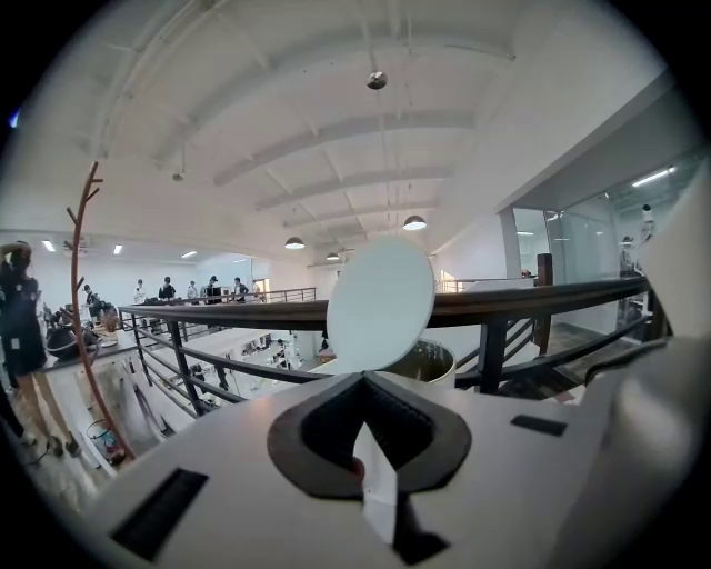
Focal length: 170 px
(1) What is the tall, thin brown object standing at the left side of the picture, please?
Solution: It looks like a branch-like wooden stand, similar to a coat rack.
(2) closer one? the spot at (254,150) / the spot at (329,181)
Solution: the spot at (254,150)
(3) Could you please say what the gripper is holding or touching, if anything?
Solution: I can't tell for certain, but a pale, flat oval piece appears right at the gripper's tip.
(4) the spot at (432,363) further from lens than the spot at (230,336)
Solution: no
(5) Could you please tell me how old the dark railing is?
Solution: The photo can't show that.
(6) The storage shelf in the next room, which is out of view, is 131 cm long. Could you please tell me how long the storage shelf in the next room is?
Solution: The storage shelf in the next room is 131 cm long.
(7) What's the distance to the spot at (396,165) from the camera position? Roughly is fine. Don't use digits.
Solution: three hundred twenty-five centimetres
